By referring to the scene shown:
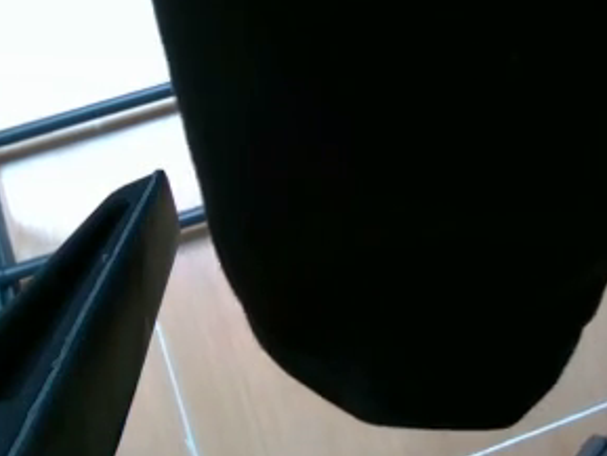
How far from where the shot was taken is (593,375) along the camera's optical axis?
2.842 ft

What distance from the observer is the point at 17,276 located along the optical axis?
2.973 feet

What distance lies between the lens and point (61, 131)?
955mm

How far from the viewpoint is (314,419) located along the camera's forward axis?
888 mm

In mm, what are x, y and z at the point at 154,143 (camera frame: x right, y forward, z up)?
(-199, 948, 115)

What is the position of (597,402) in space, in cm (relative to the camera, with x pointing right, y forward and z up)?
(38.5, 86.1, -22.9)

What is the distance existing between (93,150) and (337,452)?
0.514 meters

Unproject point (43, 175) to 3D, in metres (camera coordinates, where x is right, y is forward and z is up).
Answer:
(-0.344, 0.951, 0.071)

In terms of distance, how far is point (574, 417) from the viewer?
86.3 centimetres

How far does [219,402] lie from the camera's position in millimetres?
897

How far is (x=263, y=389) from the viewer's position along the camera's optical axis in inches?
35.39

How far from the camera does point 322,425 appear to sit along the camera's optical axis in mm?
886

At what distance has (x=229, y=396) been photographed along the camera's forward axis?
89.8 centimetres
